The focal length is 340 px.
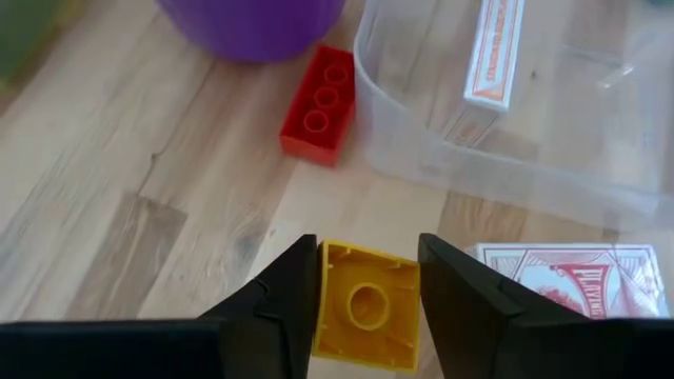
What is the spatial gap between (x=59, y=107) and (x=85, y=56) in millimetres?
38

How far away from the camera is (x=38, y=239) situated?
0.584 feet

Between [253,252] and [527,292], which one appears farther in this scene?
[253,252]

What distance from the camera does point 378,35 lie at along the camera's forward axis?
9.03 inches

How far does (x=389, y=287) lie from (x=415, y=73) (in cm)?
16.5

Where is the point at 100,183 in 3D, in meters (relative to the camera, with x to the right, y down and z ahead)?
(-0.133, -0.005, 0.189)

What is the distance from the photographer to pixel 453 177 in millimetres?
197

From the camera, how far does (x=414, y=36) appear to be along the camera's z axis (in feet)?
0.755

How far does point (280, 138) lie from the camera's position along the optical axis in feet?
0.593

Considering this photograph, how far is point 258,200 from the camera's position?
7.46 inches

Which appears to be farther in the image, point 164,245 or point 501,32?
point 164,245

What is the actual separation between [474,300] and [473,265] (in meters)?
0.015

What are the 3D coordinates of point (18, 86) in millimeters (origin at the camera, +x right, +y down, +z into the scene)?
(-196, -65, 206)

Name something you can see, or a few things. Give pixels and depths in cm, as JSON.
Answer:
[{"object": "small yellow brick", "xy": [362, 303], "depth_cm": 9.7}, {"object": "red brick", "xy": [319, 105], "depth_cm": 18.4}]

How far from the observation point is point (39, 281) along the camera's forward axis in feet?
0.562

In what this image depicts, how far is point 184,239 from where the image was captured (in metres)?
0.181

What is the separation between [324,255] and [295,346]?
0.087 ft

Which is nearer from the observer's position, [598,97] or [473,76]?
[473,76]
